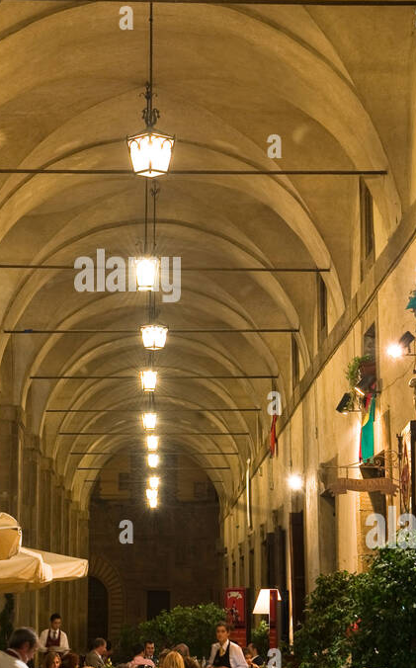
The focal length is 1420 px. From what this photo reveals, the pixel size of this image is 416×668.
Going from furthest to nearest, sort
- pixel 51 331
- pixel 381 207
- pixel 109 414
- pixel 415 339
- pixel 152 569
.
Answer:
pixel 152 569 > pixel 109 414 > pixel 51 331 > pixel 381 207 > pixel 415 339

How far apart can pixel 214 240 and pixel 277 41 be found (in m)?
9.51

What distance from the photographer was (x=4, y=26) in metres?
14.2

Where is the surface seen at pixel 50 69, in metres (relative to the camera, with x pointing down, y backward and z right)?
(-3.00, -16.03, -1.78)

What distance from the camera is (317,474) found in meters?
20.9

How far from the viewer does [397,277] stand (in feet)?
46.7

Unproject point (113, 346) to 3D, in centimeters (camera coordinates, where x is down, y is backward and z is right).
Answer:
(30, -3452, -231)

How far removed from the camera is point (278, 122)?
698 inches

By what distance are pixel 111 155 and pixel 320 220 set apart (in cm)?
317

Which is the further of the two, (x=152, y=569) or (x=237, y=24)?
(x=152, y=569)

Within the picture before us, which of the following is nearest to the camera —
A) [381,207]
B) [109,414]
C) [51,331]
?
[381,207]

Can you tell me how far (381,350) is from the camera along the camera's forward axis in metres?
15.2

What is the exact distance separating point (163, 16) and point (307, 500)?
9618mm

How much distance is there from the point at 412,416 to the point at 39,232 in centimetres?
1051

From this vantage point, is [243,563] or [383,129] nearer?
[383,129]

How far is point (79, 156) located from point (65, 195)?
2.00 metres

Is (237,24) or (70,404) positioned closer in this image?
(237,24)

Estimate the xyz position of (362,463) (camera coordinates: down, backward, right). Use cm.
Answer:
(142, -1567, 168)

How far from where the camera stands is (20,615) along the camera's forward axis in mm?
27588

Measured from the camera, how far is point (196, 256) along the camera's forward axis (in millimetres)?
26081

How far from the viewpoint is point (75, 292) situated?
90.4 feet

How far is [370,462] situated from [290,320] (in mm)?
10226

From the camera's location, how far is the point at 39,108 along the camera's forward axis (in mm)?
17279
